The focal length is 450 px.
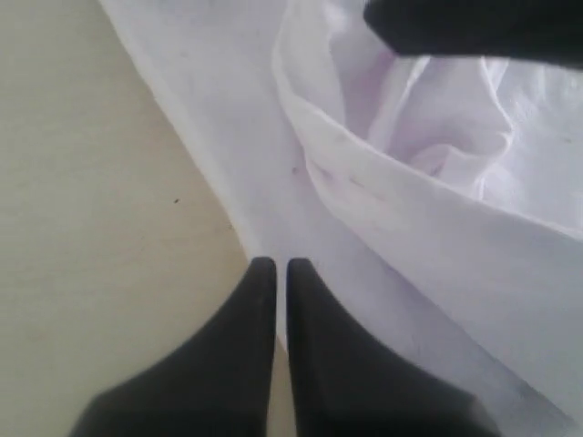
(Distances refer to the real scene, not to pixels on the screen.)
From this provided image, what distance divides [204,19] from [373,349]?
16.1 centimetres

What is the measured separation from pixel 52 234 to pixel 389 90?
15.4 cm

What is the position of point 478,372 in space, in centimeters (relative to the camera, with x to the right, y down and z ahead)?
(8.9, 8.2, 21.3)

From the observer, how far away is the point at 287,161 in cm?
20.1

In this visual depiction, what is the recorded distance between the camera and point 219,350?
7.2cm

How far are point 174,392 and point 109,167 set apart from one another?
0.464 feet

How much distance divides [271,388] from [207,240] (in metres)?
0.067

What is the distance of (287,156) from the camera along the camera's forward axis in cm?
20.2

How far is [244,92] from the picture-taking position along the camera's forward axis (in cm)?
19.7

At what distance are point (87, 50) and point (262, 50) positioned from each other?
71 millimetres

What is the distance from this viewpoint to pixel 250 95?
19.8 centimetres

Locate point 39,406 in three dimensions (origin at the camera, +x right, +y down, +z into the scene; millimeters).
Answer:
(-92, 77, 167)

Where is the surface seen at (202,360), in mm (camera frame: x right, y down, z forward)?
(-13, 25, 68)

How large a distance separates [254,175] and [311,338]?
127 millimetres

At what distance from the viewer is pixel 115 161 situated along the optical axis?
0.593 feet

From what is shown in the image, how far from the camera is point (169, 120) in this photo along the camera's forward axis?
0.607 ft

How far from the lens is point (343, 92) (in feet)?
0.665

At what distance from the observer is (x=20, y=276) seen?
173 millimetres
